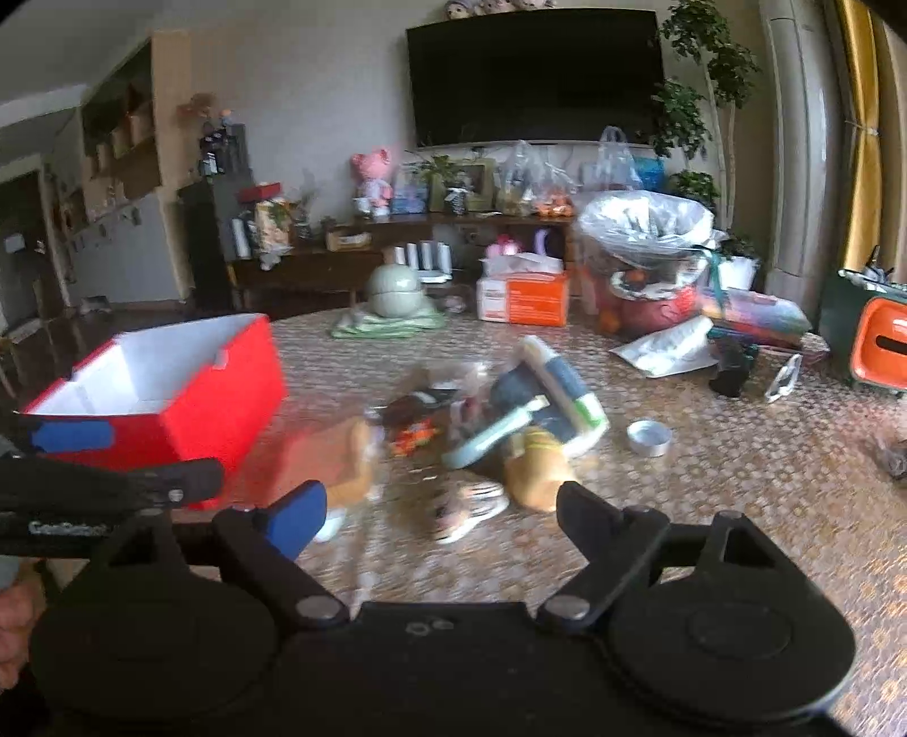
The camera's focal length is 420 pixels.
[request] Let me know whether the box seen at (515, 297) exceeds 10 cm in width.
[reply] No
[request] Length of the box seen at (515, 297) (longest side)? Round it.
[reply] Around 13 cm, longest side.
